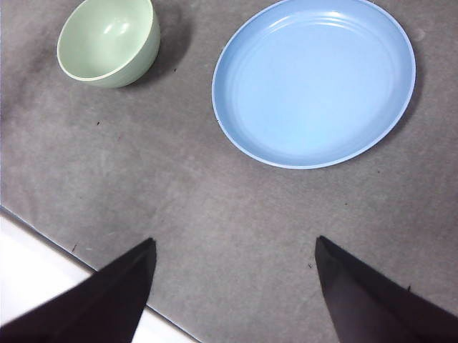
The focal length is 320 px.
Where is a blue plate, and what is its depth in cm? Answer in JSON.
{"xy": [313, 78], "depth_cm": 35.2}
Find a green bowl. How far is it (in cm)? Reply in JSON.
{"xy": [110, 37], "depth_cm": 45.1}
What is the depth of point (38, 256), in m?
0.389
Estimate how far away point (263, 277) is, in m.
0.308
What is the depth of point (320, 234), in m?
0.304
